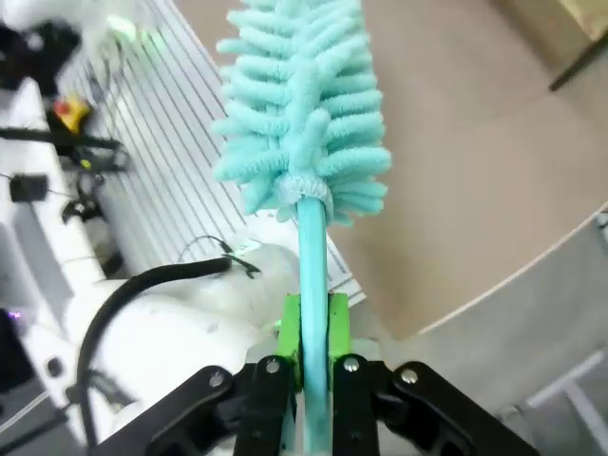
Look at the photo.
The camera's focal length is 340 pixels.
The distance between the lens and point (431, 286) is 44.6 cm.
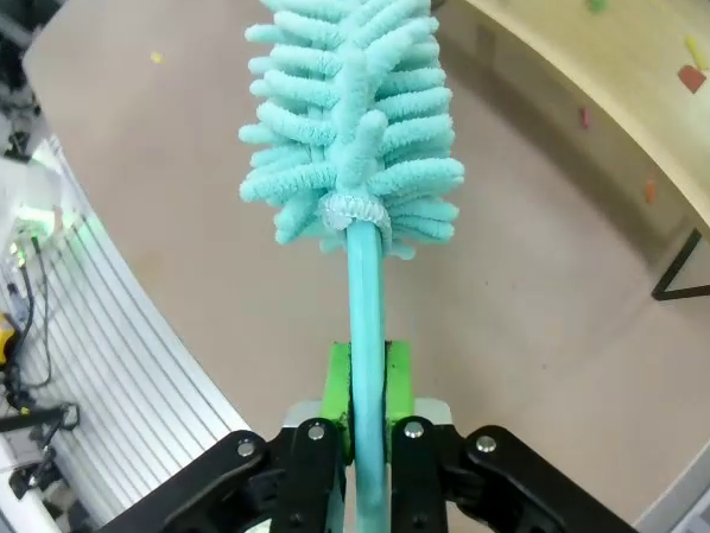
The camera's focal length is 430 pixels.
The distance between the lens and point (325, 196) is 12.5 cm.
